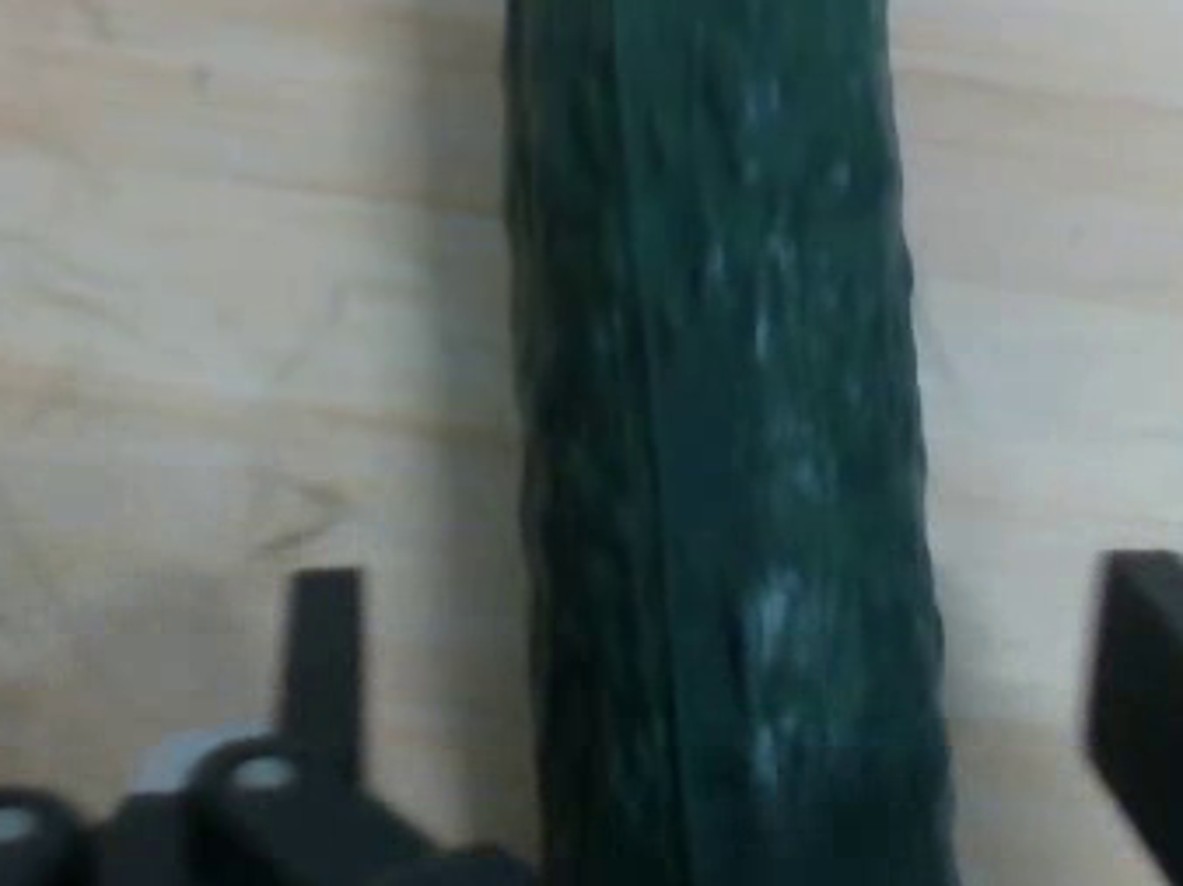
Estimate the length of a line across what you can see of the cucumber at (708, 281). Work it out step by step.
Actual size ~ 3.7 cm
Endpoints: (516, 296), (907, 267)
Size in pixels = sqrt((907 - 516)**2 + (296 - 267)**2) = 392 px
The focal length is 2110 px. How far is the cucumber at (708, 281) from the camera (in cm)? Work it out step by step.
Depth = focal length * actual size / size in pixels = 2110 * 3.7 / 392 = 19.9 cm
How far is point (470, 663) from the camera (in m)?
0.22
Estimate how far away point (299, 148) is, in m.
0.24
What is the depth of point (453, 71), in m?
0.24
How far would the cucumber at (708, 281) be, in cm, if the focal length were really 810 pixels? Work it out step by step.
Depth = focal length * actual size / size in pixels = 810 * 3.7 / 392 = 7.6 cm
